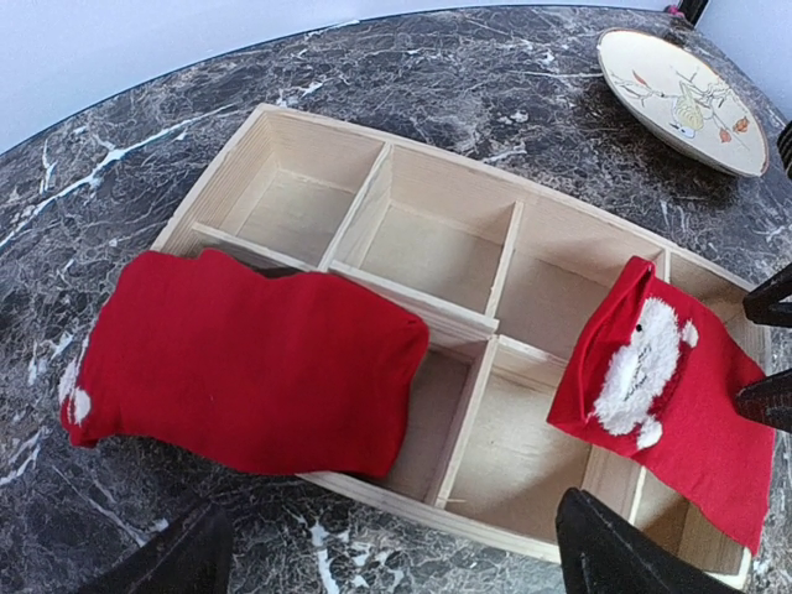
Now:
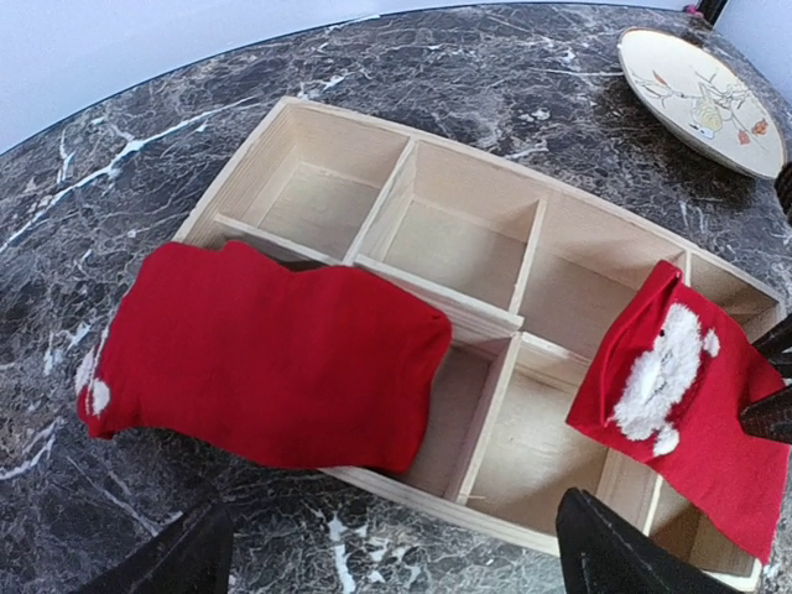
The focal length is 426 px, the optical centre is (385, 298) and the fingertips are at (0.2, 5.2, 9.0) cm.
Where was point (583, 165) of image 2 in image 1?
[562, 166]
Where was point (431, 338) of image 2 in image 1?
[408, 342]
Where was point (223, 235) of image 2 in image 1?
[200, 243]
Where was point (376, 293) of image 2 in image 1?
[351, 299]
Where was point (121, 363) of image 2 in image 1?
[101, 372]
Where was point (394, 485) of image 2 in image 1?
[373, 490]
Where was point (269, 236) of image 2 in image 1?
[245, 244]
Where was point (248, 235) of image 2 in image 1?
[224, 243]
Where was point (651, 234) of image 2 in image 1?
[629, 234]
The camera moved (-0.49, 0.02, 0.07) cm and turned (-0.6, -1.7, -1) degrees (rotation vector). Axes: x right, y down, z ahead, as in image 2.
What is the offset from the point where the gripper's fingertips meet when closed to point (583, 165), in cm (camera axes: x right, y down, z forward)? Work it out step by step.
In image 1: (562, 166)
Lens distortion: too large to triangulate
Depth ≈ 26.5 cm
Right of the camera ≈ 13.8 cm
Down from the camera ≈ -9.3 cm
Offset = (right, down, depth) - fingertips = (13.8, -9.3, 26.5) - (0.2, 5.2, 9.0) = (13.6, -14.5, 17.5) cm
Is that point where the fingertips would close? no
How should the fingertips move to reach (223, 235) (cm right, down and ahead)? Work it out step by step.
In image 1: (200, 243)
Lens distortion: small
Without the rotation = (200, 243) rotated by (0.6, 1.7, 1) degrees = (216, 236)
Parallax in x = 216 - 223 = -7 px, too small to triangulate
Depth ≈ 19.4 cm
Right of the camera ≈ -7.8 cm
Down from the camera ≈ -3.1 cm
Offset = (right, down, depth) - fingertips = (-7.8, -3.1, 19.4) - (0.2, 5.2, 9.0) = (-8.0, -8.3, 10.4) cm
Is that point where the fingertips would close? no
